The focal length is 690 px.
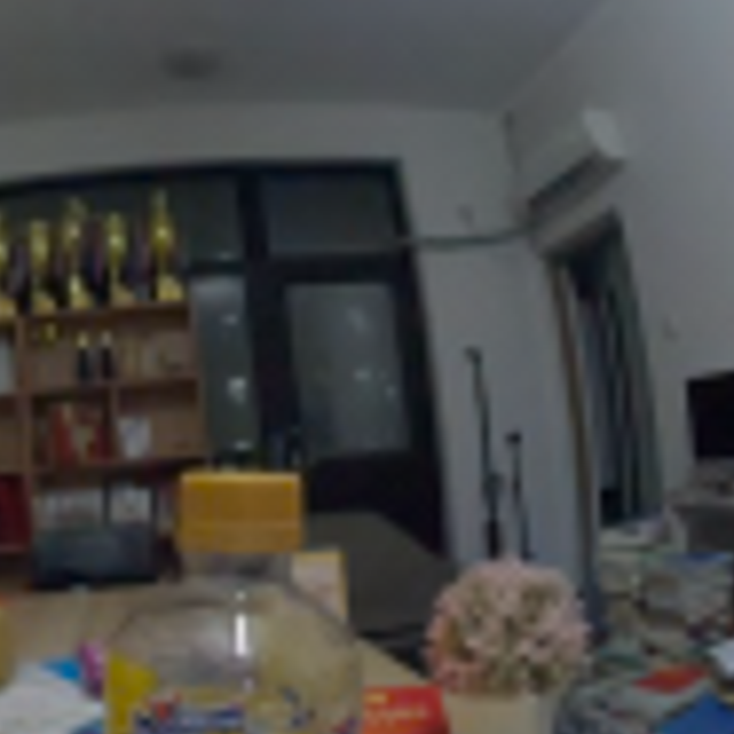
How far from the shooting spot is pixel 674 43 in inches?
100.15

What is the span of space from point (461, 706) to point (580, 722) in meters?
1.759

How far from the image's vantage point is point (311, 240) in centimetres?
376.1

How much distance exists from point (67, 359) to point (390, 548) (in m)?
1.688

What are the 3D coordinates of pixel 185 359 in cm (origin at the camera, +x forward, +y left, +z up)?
(314.7, 83.5, 4.9)

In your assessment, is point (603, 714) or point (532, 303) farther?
point (532, 303)

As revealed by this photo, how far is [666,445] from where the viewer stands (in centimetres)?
304.9

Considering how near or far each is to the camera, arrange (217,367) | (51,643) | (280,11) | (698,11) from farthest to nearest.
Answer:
(217,367)
(280,11)
(698,11)
(51,643)

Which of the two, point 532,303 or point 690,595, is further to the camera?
point 532,303

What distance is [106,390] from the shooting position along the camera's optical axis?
2978mm

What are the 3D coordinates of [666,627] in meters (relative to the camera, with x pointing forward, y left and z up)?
(1.956, -1.001, -0.767)

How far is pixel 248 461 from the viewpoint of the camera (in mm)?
3405

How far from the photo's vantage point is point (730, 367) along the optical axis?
8.474ft

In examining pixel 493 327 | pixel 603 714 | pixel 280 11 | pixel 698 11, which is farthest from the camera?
pixel 493 327

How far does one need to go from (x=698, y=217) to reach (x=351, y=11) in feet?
5.895

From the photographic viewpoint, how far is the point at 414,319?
3.857 meters

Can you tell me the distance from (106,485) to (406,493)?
1582 millimetres

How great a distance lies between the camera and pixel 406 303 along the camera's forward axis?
12.660 feet

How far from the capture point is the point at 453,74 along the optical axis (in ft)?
12.211

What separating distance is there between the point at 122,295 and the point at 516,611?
297.2 centimetres

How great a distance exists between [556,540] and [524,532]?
1.446 ft

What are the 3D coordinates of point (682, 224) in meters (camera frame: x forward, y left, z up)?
(2.785, -1.416, 0.669)

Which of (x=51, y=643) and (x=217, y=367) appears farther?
(x=217, y=367)
